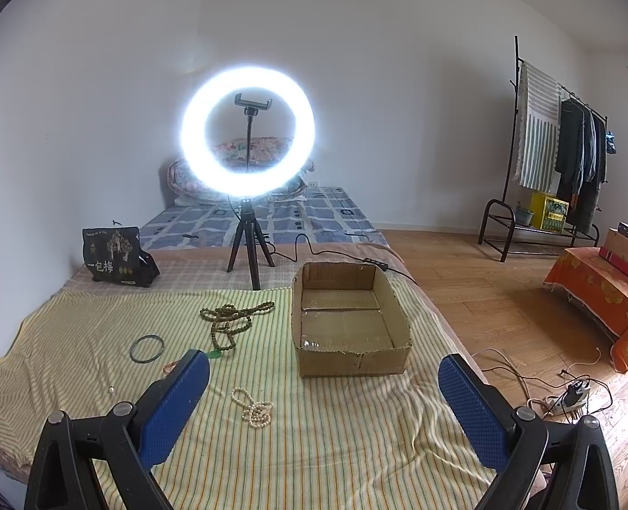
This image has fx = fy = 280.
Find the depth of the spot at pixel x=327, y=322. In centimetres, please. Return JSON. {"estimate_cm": 49.0}
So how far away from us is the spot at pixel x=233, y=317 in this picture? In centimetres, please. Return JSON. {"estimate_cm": 50.4}
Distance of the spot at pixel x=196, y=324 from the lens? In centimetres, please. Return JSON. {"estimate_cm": 47.8}
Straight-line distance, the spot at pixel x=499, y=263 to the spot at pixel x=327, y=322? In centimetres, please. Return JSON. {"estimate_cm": 162.3}
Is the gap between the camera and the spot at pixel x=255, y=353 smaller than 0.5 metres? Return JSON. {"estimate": true}
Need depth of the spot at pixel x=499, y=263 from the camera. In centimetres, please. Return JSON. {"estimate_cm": 156.0}
